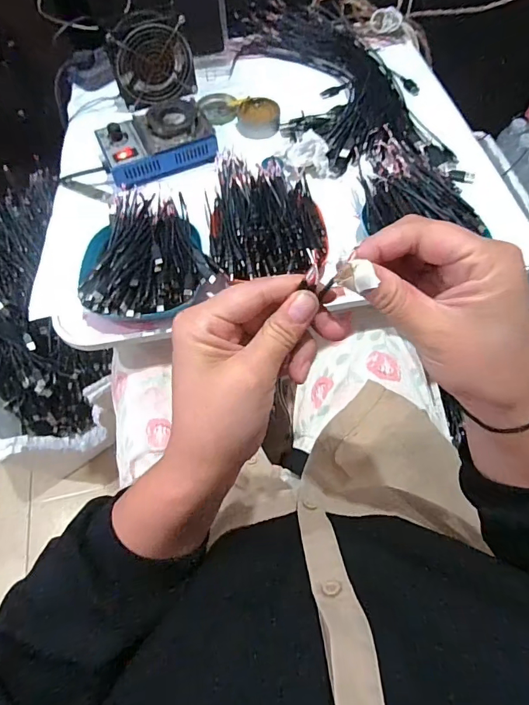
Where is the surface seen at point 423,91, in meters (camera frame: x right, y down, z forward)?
(0.251, -0.413, 0.649)

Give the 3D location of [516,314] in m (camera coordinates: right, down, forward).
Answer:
(0.125, -0.019, 0.214)

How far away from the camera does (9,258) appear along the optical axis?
0.829 m

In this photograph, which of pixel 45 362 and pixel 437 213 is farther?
pixel 45 362

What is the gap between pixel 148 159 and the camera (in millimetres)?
567

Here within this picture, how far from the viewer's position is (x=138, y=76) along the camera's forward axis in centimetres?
61.7

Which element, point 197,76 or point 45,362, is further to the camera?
point 45,362

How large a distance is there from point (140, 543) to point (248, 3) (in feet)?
2.759

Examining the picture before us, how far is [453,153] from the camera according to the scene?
588 mm

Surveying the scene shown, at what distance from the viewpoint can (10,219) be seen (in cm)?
83.1

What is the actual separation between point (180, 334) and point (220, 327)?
0.022 m

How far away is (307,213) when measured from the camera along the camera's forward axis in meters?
0.514

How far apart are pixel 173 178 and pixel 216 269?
0.158 meters

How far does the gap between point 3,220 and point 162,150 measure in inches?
17.86

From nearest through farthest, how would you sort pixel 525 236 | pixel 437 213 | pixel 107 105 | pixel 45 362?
pixel 437 213 → pixel 525 236 → pixel 107 105 → pixel 45 362

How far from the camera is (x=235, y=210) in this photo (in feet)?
1.638

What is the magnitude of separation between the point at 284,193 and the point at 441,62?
845mm

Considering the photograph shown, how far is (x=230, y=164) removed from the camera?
1.715 ft

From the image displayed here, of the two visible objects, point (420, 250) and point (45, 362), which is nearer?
point (420, 250)

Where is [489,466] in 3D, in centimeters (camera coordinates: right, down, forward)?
(14.4, 7.2, 28.6)

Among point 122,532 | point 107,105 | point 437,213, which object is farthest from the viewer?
point 107,105

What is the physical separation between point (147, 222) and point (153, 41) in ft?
1.032

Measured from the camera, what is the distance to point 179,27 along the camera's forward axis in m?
0.584
